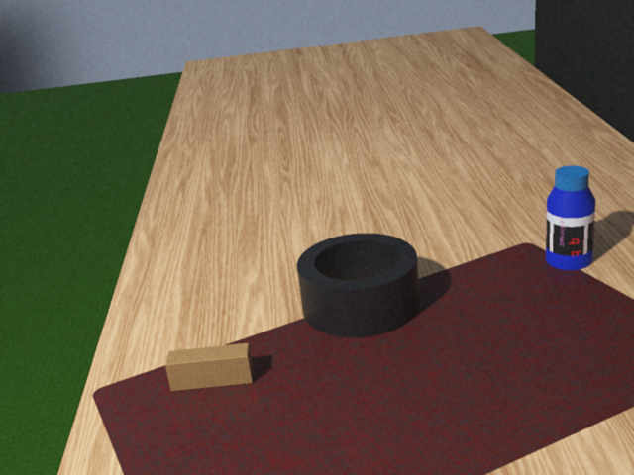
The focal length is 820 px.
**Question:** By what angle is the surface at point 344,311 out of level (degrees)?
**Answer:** 90°

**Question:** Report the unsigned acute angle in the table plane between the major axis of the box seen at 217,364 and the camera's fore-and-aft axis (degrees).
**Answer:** 89°

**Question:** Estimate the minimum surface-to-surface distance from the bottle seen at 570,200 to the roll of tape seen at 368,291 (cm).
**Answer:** 13 centimetres

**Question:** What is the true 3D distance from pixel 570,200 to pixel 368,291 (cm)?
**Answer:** 21 centimetres

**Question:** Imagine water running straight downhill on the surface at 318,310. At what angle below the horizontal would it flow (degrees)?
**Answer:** 90°

